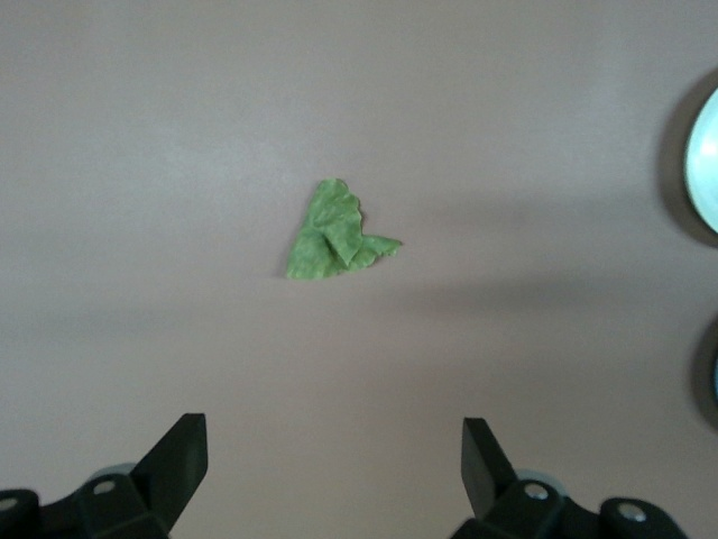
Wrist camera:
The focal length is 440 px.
Depth estimate for the point at (209, 330), please.
Options: 20in | 37in | 10in | 5in
20in
Is the point at (322, 471) set back farther from the camera than the point at (269, 61)?
Options: Yes | No
Yes
Is the separation between the point at (166, 352) and the camera under 10in?
Options: No | Yes
No
The point at (337, 314) and the point at (269, 61): distance?
Options: 41in | 21in | 6in | 11in
11in
What's the distance to the point at (101, 392) from the camera position?
Options: 20in | 61in | 35in | 12in
20in
What's the depth of the point at (337, 314) in this frame?
Options: 33in | 19in
19in
